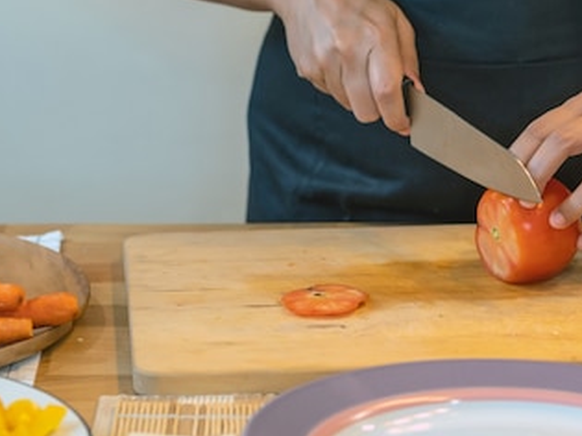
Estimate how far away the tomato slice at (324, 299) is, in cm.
135.9
